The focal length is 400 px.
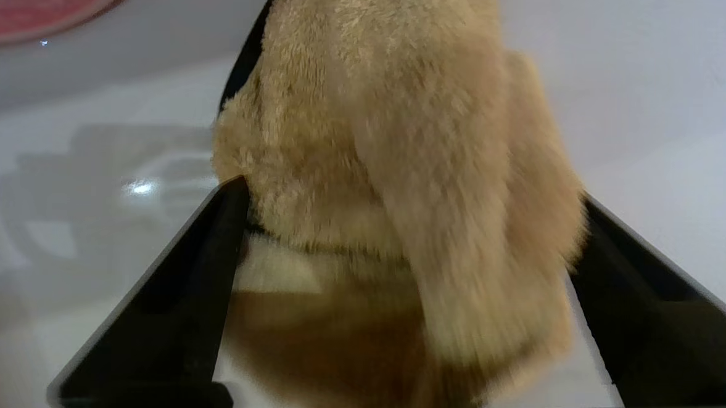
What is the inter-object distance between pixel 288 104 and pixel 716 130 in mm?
168

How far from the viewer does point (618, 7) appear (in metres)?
0.150

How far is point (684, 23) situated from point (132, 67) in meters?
0.211

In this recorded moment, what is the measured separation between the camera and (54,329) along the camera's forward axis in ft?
0.505

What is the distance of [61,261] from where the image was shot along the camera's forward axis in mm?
151

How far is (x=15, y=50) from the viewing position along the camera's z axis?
14.2cm

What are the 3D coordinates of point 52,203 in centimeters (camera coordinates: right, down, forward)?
(-11.6, 0.0, 14.9)

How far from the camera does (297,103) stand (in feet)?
0.384

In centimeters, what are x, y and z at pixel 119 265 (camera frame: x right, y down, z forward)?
(-9.3, 2.3, 15.2)

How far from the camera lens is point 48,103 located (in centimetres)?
14.4

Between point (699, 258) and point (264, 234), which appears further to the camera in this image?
point (699, 258)

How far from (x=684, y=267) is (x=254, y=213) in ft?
0.565

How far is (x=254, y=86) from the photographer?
0.126m

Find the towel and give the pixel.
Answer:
(405,133)

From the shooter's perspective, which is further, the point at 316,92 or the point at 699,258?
the point at 699,258

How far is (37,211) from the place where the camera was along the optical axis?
0.149 meters

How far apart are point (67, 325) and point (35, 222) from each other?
0.135 ft
